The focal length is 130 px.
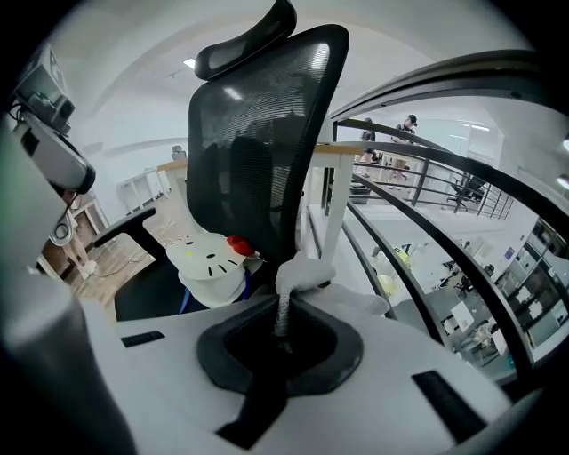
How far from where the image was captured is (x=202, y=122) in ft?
0.980

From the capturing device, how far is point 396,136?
0.932 meters

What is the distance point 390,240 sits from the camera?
1.388 m

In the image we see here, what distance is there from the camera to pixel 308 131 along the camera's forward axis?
0.567 feet

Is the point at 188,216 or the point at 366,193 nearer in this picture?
the point at 188,216

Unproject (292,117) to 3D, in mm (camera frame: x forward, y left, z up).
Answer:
(183, -10, 184)

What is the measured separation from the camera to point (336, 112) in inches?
27.42

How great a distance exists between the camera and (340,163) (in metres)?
0.410

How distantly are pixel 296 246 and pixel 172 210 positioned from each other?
2.643 metres

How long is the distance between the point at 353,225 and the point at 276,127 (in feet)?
4.380

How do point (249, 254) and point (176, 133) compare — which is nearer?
point (249, 254)

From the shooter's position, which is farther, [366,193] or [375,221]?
[366,193]

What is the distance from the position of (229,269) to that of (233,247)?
0.076m

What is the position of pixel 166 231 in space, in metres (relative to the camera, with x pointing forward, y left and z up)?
(1.364, 1.510, -0.028)

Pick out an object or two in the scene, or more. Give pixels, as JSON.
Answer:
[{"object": "white cloth", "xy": [302, 274]}]

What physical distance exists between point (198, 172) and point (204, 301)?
14.17 inches

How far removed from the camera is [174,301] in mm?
266

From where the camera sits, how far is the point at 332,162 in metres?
0.407
